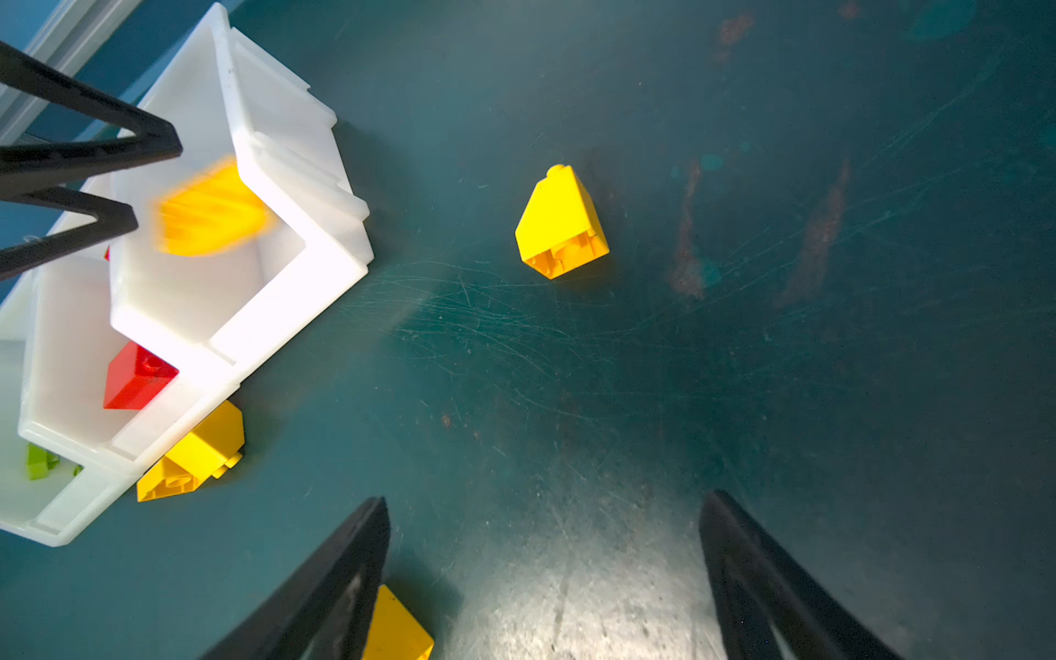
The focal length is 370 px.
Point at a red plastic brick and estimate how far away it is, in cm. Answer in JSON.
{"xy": [141, 374], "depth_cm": 23.3}
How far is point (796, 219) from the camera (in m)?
0.14
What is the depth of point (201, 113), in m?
0.26
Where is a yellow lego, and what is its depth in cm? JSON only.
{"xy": [562, 241], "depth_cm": 15.0}
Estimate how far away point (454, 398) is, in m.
0.19
